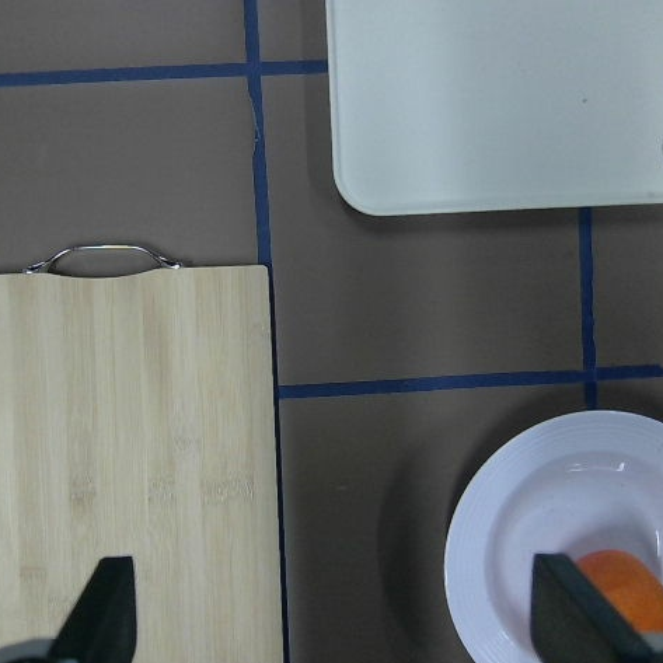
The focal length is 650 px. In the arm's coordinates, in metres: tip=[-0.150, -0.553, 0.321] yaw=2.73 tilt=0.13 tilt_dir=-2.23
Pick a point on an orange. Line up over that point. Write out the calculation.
Orange: at (614, 571)
Where the gripper would land: (284, 422)
Offset right in the picture ≈ 0.224 m
Offset up in the picture ≈ -0.104 m
Picture right, in the arm's axes = (cos(yaw), sin(yaw)) = (cos(2.73), sin(2.73)) = (-0.916, 0.400)
Picture up, in the arm's axes = (-sin(yaw), cos(yaw)) = (-0.400, -0.916)
Move = offset right × picture right + offset up × picture up = 0.224 × (-0.916, 0.400) + (-0.104) × (-0.400, -0.916) = (-0.164, 0.185) m
Goal = tip + move = (-0.150, -0.553) + (-0.164, 0.185) = (-0.314, -0.368) m
Distance to move = √((-0.164)² + 0.185²) = 0.247 m
Already lined up (within 0.02 m)? 0.247 ≥ 0.02, so no
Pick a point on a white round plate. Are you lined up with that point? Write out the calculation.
White round plate: at (586, 482)
Where the gripper would land: (284, 422)
Offset right in the picture ≈ 0.222 m
Offset up in the picture ≈ -0.049 m
Picture right, in the arm's axes = (cos(yaw), sin(yaw)) = (cos(2.73), sin(2.73)) = (-0.916, 0.400)
Picture up, in the arm's axes = (-sin(yaw), cos(yaw)) = (-0.400, -0.916)
Move = offset right × picture right + offset up × picture up = 0.222 × (-0.916, 0.400) + (-0.049) × (-0.400, -0.916) = (-0.184, 0.134) m
Goal = tip + move = (-0.150, -0.553) + (-0.184, 0.134) = (-0.334, -0.419) m
Distance to move = √((-0.184)² + 0.134²) = 0.228 m
Lined up (within 0.02 m)? 0.228 ≥ 0.02, so no
